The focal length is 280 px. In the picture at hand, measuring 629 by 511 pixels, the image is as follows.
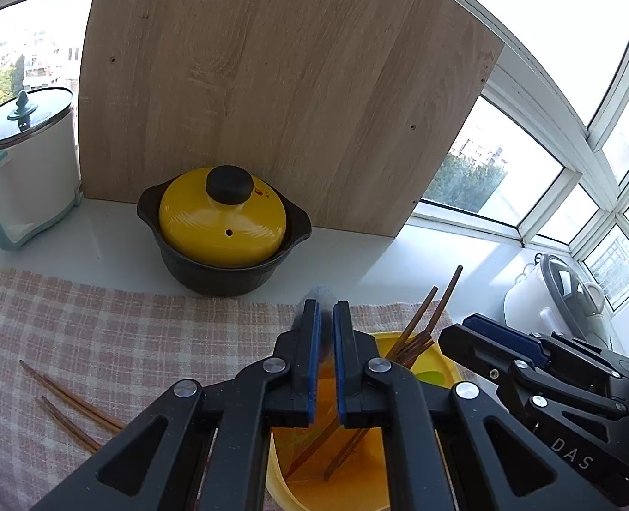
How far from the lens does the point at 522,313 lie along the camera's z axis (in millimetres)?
387

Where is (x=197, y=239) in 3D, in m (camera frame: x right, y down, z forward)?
(-0.111, -0.014, 0.253)

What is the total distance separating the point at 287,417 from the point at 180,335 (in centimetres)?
24.1

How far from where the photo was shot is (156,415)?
0.057 meters

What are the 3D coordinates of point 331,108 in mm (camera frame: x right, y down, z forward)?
(21, -185, 326)

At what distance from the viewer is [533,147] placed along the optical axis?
0.548m

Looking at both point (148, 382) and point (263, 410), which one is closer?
point (263, 410)

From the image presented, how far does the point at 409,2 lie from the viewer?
227 millimetres

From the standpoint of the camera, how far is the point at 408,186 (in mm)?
445

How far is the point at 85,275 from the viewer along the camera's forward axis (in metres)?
0.257

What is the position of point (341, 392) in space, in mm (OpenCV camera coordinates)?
(7, 39, 74)

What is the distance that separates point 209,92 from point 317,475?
0.421 meters

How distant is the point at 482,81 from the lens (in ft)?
1.045

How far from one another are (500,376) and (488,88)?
0.491 meters

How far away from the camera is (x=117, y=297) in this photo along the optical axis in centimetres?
25.9

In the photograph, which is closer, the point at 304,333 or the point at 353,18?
the point at 304,333

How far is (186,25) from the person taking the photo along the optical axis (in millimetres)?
209

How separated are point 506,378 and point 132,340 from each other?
30.7 centimetres

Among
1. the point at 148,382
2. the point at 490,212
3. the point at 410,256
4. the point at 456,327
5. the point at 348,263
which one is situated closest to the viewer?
the point at 456,327

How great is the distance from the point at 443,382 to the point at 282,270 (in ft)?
0.822

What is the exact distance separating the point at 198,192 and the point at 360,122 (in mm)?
227

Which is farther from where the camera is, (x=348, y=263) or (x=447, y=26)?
(x=348, y=263)

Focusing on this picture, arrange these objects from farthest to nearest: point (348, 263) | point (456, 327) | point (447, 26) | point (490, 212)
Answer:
1. point (490, 212)
2. point (348, 263)
3. point (447, 26)
4. point (456, 327)
